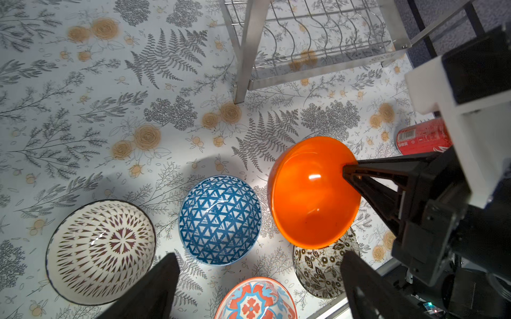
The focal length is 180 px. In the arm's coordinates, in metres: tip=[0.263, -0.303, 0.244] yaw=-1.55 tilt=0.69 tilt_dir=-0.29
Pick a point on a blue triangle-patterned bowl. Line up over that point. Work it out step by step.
Blue triangle-patterned bowl: at (221, 210)
Where the gripper would land: (226, 215)
Gap right in the picture ≈ -0.010 m
Gap up in the picture ≈ 0.007 m
Picture right, in the arm's axes = (cos(yaw), sin(yaw)) = (cos(-1.55), sin(-1.55)) = (0.021, -1.000)
Picture up, in the arm's axes = (-sin(yaw), cos(yaw)) = (1.000, 0.021)
Move = gap right * picture right + gap up * picture up = -0.010 * (0.021, -1.000) + 0.007 * (1.000, 0.021) = (0.007, 0.010) m
New position = tip + move = (0.263, -0.303) + (0.007, 0.010) = (0.270, -0.293) m
Distance to move = sqrt(0.007^2 + 0.010^2) = 0.012 m
Lined up to begin with (within 0.02 m)? 0.012 < 0.02, so yes
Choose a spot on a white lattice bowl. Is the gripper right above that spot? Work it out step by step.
White lattice bowl: at (100, 253)
Where the gripper would land: (226, 215)
Gap right in the picture ≈ -0.175 m
Gap up in the picture ≈ -0.042 m
Picture right, in the arm's axes = (cos(yaw), sin(yaw)) = (cos(-1.55), sin(-1.55)) = (0.021, -1.000)
Picture up, in the arm's axes = (-sin(yaw), cos(yaw)) = (1.000, 0.021)
Move = gap right * picture right + gap up * picture up = -0.175 * (0.021, -1.000) + (-0.042) * (1.000, 0.021) = (-0.046, 0.174) m
New position = tip + move = (0.263, -0.303) + (-0.046, 0.174) = (0.217, -0.129) m
Distance to move = sqrt((-0.046)^2 + 0.174^2) = 0.180 m
Lined up (within 0.02 m)? 0.180 >= 0.02, so no
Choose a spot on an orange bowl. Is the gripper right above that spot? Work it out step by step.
Orange bowl: at (313, 201)
Where the gripper would land: (226, 215)
Gap right in the picture ≈ 0.097 m
Gap up in the picture ≈ 0.024 m
Picture right, in the arm's axes = (cos(yaw), sin(yaw)) = (cos(-1.55), sin(-1.55)) = (0.021, -1.000)
Picture up, in the arm's axes = (-sin(yaw), cos(yaw)) = (1.000, 0.021)
Move = gap right * picture right + gap up * picture up = 0.097 * (0.021, -1.000) + 0.024 * (1.000, 0.021) = (0.026, -0.096) m
New position = tip + move = (0.263, -0.303) + (0.026, -0.096) = (0.289, -0.399) m
Distance to move = sqrt(0.026^2 + (-0.096)^2) = 0.099 m
Lined up (within 0.02 m)? 0.099 >= 0.02, so no
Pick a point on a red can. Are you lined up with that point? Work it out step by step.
Red can: at (424, 137)
Where the gripper would land: (226, 215)
Gap right in the picture ≈ 0.372 m
Gap up in the picture ≈ 0.130 m
Picture right, in the arm's axes = (cos(yaw), sin(yaw)) = (cos(-1.55), sin(-1.55)) = (0.021, -1.000)
Picture up, in the arm's axes = (-sin(yaw), cos(yaw)) = (1.000, 0.021)
Move = gap right * picture right + gap up * picture up = 0.372 * (0.021, -1.000) + 0.130 * (1.000, 0.021) = (0.138, -0.369) m
New position = tip + move = (0.263, -0.303) + (0.138, -0.369) = (0.401, -0.672) m
Distance to move = sqrt(0.138^2 + (-0.369)^2) = 0.394 m
Lined up (within 0.02 m)? 0.394 >= 0.02, so no
